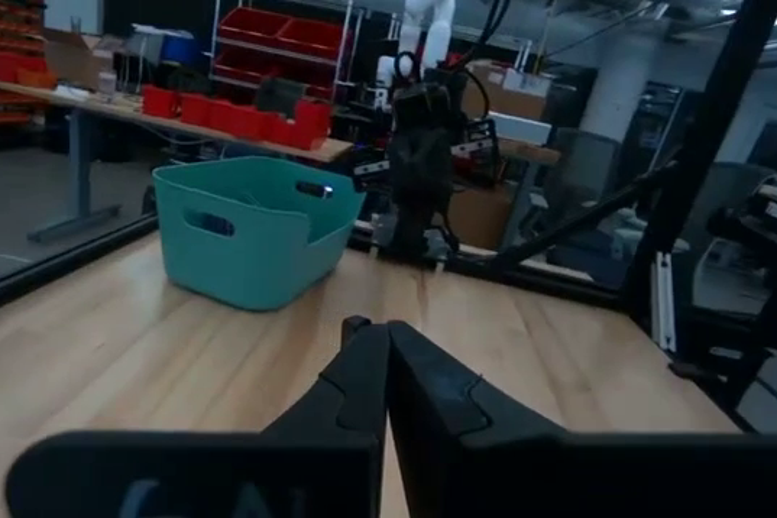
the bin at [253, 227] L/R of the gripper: Left.
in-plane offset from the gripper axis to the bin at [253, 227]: 106 mm left and 68 mm down.
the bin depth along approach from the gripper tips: 347 mm.
